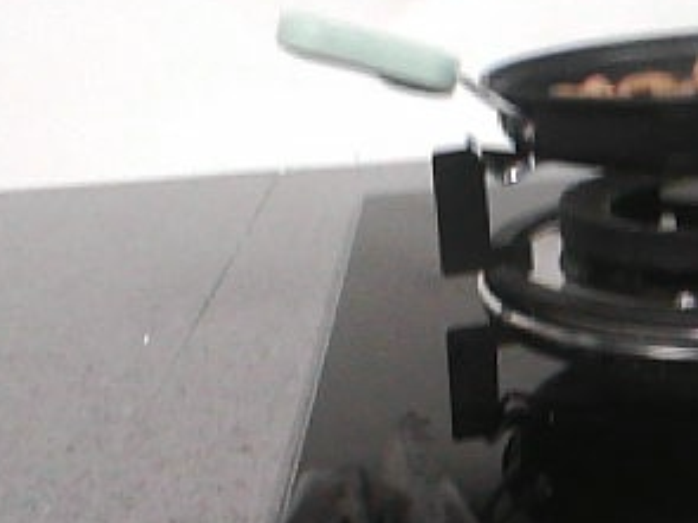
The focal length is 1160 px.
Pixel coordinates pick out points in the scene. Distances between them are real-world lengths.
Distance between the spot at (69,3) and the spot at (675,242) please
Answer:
17.6 inches
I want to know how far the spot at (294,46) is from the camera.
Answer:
15.4 inches
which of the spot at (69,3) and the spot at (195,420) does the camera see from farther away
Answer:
the spot at (69,3)
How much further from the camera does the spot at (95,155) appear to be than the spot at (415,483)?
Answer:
24.8 inches
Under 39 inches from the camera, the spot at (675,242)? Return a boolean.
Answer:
true
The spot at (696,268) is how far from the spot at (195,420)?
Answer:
7.2 inches
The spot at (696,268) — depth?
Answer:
16.0 inches
